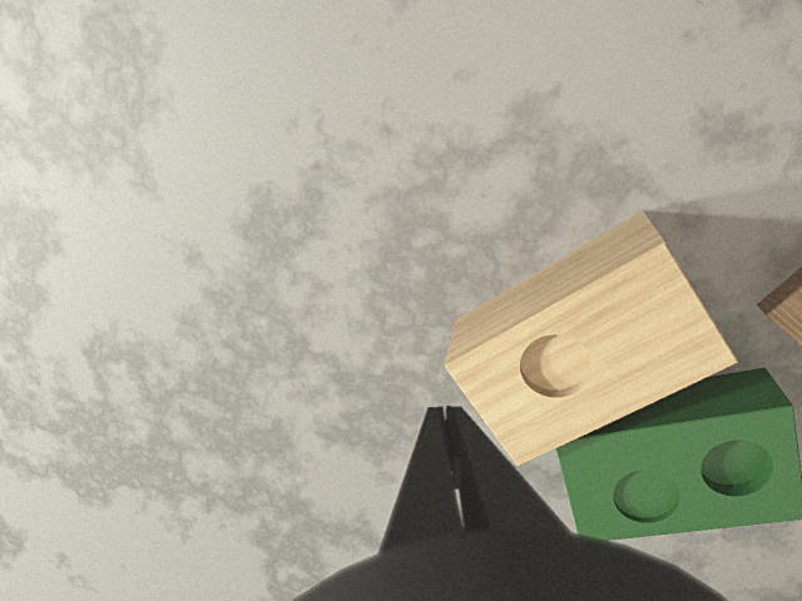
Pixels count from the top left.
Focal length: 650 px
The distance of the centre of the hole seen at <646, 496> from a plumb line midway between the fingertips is 10.4 cm.
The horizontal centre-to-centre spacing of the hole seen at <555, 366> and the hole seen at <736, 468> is 8.1 cm.
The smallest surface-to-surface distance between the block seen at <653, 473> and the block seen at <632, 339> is 0.5 cm.
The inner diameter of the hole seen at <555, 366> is 2.4 cm.
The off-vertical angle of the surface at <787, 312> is 90 deg.
